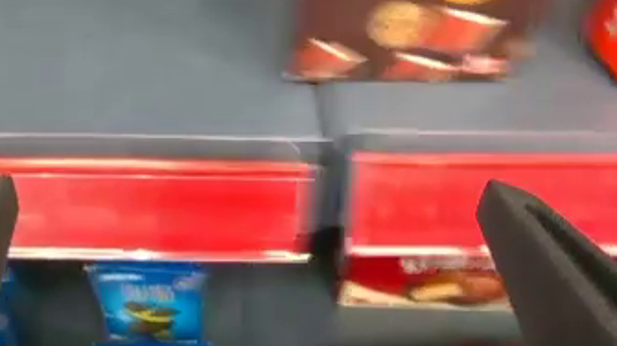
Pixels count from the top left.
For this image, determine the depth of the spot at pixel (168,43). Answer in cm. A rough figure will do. 26
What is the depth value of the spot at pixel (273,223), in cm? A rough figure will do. 24
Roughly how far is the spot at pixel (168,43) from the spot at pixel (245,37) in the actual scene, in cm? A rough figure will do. 3
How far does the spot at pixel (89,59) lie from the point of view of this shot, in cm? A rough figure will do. 25
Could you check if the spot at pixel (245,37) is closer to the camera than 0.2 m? No
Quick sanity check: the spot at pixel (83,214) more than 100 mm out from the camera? Yes
